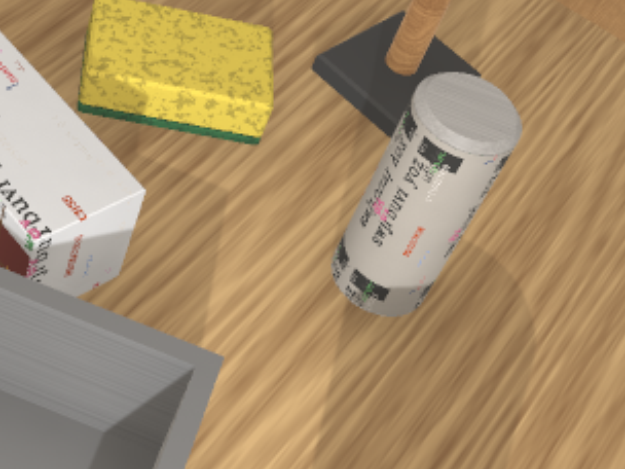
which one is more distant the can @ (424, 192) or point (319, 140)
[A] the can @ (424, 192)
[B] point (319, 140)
B
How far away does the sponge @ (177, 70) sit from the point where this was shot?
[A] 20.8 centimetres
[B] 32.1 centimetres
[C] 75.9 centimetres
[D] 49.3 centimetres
C
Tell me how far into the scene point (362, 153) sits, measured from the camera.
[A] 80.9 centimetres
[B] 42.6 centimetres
A
